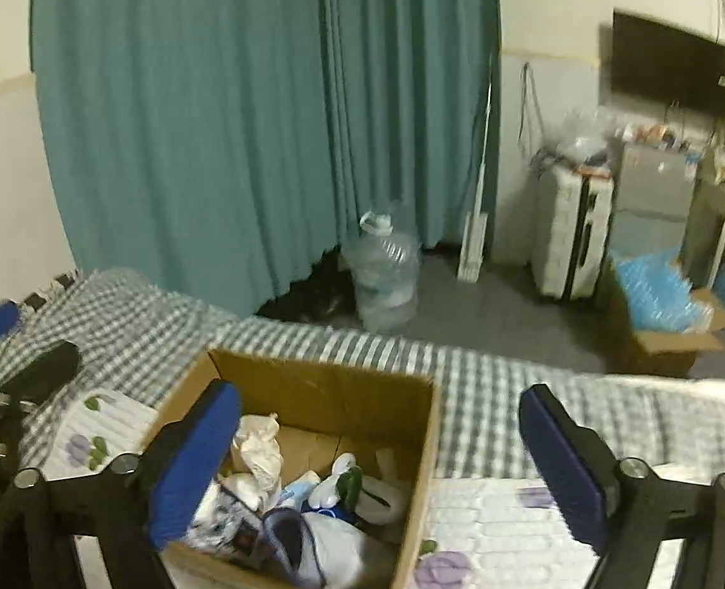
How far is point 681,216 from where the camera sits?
1.24 m

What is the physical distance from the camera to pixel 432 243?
2.18m

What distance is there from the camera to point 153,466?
0.234 feet

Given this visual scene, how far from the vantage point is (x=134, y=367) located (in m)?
0.46

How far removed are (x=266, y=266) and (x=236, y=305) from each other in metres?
0.26

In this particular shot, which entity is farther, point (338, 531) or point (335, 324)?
point (335, 324)

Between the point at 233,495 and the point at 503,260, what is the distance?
204.0 cm

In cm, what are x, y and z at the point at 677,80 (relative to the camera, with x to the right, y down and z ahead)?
(149.8, -100.6, 117.6)

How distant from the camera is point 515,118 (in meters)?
1.66

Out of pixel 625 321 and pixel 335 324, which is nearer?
pixel 625 321

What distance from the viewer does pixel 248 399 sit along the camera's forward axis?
376mm

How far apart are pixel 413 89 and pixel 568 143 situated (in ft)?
2.76

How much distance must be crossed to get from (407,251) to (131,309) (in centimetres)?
114.2

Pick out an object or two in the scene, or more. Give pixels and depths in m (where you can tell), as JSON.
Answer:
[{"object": "water jug", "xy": [388, 278]}, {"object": "floral white quilt", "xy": [508, 549], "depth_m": 0.256}, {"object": "suitcase", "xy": [571, 233], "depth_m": 1.455}, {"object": "checked blanket", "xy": [508, 366], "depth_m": 0.431}]

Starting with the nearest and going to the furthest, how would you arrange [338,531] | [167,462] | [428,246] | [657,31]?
[167,462] < [338,531] < [657,31] < [428,246]

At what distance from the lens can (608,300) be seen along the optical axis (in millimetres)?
1439

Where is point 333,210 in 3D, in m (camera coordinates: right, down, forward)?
(-0.167, -0.472, 2.159)

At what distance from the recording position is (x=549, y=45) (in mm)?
1414
